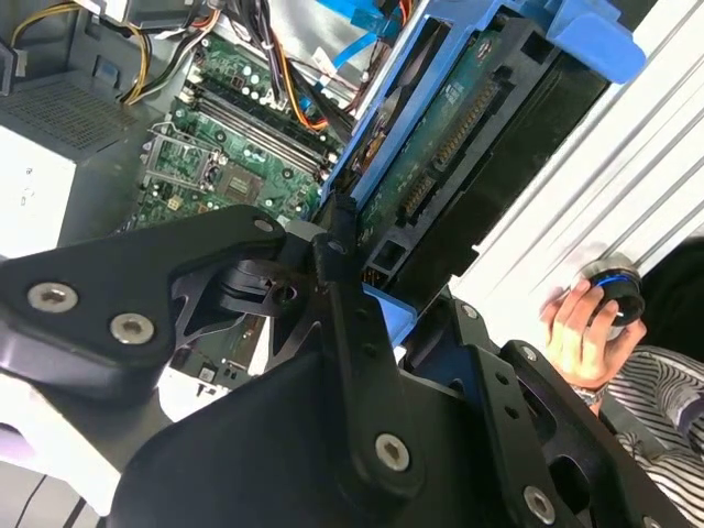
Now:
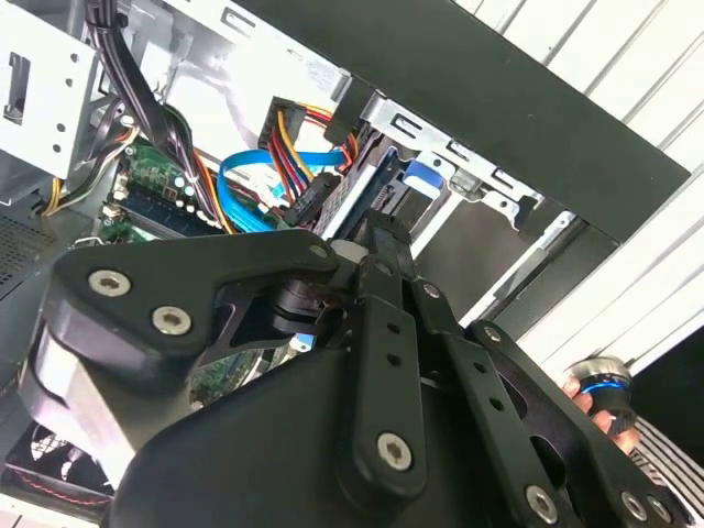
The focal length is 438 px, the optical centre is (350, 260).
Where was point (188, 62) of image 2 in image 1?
out of view
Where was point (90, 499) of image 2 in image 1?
hidden
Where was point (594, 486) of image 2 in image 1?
on the gripper
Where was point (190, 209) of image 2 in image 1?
[254, 96]
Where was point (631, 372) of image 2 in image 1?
[640, 272]
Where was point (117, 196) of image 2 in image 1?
[194, 80]
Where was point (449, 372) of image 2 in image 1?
on the gripper
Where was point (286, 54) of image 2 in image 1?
out of view
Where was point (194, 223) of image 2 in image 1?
[255, 110]
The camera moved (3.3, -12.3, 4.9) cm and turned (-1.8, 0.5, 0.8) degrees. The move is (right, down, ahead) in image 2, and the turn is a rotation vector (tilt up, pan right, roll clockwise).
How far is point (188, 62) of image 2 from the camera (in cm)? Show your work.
In image 1: out of view, so can't triangulate
Estimated depth: about 31.4 cm
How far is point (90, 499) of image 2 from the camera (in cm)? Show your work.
In image 1: hidden, so can't triangulate
Estimated depth: about 33.7 cm
